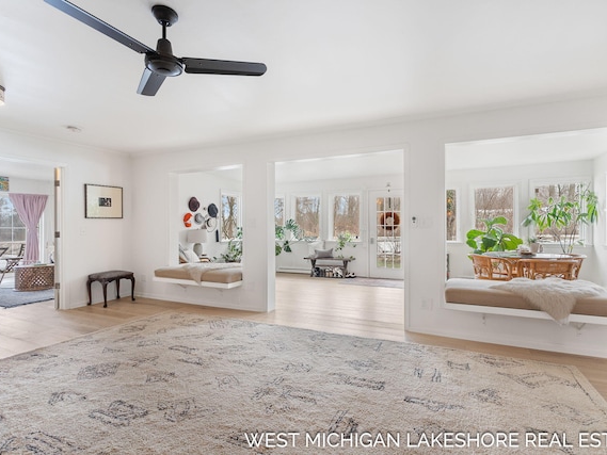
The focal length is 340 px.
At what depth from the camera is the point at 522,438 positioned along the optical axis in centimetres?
183

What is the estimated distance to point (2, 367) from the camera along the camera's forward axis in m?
2.91

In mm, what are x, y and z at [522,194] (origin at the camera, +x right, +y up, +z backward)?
(4310, 651, -6531)

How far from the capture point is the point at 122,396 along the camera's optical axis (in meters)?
2.38

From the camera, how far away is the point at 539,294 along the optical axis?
2953 mm

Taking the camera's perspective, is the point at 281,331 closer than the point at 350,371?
No

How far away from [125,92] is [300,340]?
287cm

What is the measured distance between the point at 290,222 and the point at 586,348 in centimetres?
657

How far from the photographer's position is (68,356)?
3.12 metres

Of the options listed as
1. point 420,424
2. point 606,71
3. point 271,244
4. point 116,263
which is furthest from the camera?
point 116,263

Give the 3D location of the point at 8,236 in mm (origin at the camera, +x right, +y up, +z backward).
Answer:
(-7015, -203, -8383)

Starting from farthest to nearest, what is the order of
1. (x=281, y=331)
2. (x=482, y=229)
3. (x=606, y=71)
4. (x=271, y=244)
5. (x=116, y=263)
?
(x=482, y=229), (x=116, y=263), (x=271, y=244), (x=281, y=331), (x=606, y=71)

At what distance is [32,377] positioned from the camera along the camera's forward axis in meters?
2.70

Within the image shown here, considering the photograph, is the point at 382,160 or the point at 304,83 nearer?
the point at 304,83

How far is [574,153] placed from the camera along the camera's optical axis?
5540mm

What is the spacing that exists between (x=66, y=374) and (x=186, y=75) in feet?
8.34

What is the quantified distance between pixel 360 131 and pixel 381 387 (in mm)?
2793

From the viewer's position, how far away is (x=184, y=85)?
9.69 feet

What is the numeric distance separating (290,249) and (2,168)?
20.7 ft

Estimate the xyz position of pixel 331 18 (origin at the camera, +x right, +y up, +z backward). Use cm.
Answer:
(16, 121, -197)

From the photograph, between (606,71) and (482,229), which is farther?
(482,229)

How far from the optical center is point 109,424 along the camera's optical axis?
2.06 meters

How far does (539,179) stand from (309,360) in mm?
6013
